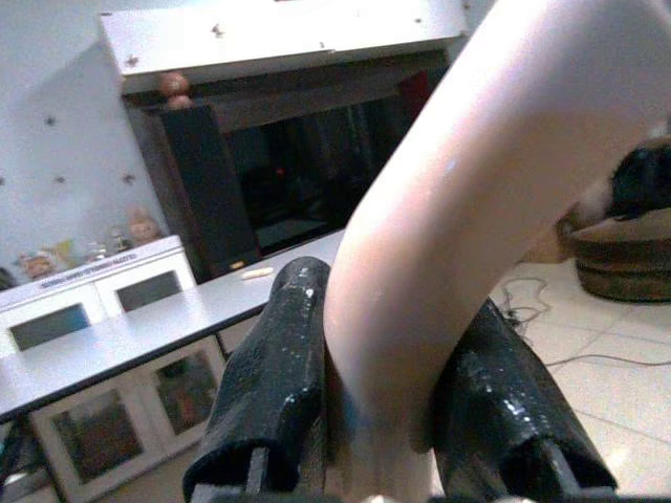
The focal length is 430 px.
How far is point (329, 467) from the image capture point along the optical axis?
0.073 metres

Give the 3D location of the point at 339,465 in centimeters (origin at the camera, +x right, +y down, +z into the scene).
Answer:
(0.1, 3.8, 7.3)

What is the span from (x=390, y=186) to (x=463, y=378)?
1.15 inches

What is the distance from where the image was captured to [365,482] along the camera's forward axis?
0.073 metres

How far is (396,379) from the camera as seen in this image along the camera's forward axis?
0.062 m

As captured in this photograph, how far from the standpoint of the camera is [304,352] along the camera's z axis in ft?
0.198

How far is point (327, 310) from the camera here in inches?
2.61

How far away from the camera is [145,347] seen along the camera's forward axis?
3.349 ft

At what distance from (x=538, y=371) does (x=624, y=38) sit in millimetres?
48

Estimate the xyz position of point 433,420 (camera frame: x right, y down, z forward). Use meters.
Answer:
(0.016, 0.029, 0.069)

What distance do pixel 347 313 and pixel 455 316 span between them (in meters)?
0.015

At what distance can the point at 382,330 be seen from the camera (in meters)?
0.059

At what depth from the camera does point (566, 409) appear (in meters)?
0.056

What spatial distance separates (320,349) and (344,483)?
0.096 ft

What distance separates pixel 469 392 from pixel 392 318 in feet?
0.048

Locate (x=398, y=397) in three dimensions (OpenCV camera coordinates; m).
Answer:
(0.010, 0.023, 0.064)

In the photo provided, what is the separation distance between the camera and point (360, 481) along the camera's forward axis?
0.240 feet
